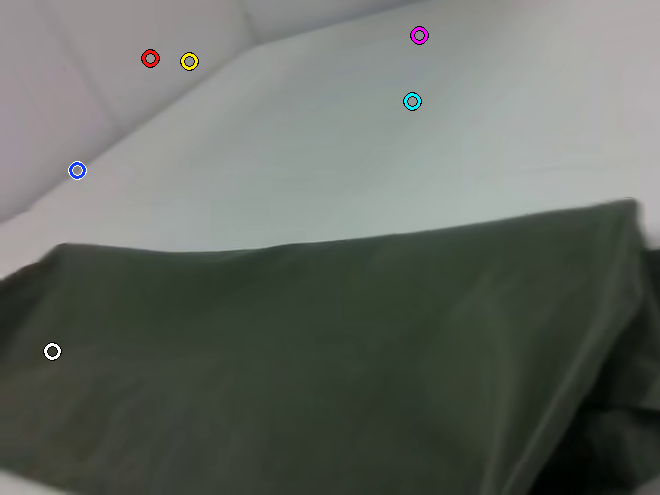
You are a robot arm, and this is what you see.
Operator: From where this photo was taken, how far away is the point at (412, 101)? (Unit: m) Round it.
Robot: 0.68 metres.
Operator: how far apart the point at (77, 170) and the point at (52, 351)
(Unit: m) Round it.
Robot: 0.57 metres.
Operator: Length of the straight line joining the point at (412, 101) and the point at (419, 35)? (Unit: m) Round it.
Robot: 0.26 metres.
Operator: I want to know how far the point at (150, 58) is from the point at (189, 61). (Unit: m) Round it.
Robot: 0.09 metres.
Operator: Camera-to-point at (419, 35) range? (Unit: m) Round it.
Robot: 0.89 metres.
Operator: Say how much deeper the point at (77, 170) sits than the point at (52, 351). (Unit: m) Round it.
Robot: 0.50 metres.
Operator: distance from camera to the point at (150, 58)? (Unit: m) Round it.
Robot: 1.09 metres.
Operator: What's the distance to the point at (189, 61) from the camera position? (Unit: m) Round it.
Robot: 1.15 metres.
